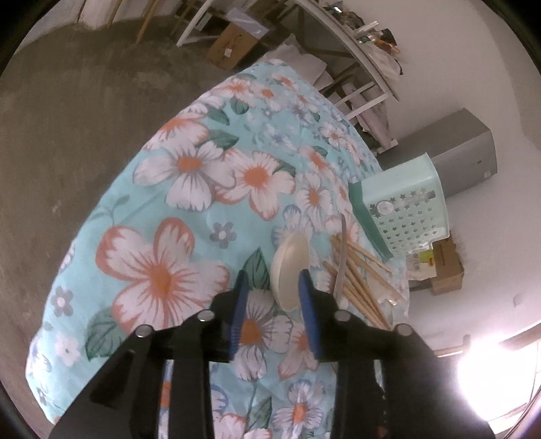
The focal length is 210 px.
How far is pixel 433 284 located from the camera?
124.9cm

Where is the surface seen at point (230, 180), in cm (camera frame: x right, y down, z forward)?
(-3.0, -3.4, 14.9)

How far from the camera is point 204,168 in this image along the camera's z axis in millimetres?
140

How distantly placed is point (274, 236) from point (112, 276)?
0.115 metres

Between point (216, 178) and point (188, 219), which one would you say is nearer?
point (188, 219)

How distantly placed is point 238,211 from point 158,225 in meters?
0.056

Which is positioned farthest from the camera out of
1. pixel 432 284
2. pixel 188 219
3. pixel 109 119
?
pixel 432 284

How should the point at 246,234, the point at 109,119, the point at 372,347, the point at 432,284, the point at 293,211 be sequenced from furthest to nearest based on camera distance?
the point at 432,284 > the point at 109,119 > the point at 293,211 > the point at 246,234 > the point at 372,347

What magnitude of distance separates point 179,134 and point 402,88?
242.3 cm

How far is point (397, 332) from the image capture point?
0.062 meters

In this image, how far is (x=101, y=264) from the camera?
8.1cm

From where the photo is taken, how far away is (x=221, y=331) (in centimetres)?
7.3

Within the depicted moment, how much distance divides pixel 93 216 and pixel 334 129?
37.1cm

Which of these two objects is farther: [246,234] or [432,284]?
[432,284]

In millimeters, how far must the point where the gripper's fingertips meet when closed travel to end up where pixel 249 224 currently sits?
42

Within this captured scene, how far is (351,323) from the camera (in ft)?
0.240

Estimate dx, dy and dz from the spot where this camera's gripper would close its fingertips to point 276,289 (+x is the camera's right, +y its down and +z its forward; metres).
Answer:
(0.004, 0.009, 0.007)

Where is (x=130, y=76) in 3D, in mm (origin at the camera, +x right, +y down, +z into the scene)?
(-632, -679, 581)

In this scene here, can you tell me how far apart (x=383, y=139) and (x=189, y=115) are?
89.03 inches

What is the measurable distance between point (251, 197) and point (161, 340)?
0.115m

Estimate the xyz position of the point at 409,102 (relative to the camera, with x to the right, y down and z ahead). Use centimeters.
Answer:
(151.6, -135.9, 158.0)

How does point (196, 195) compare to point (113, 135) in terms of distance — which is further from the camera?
point (113, 135)

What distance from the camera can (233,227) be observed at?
13.8 centimetres

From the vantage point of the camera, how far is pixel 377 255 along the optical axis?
0.310 metres

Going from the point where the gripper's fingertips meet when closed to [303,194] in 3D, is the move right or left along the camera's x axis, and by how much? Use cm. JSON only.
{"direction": "right", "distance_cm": 3.2}

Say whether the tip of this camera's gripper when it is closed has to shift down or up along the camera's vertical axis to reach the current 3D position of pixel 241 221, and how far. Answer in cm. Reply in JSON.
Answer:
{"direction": "up", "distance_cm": 3.9}

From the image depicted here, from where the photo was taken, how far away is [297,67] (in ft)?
3.662
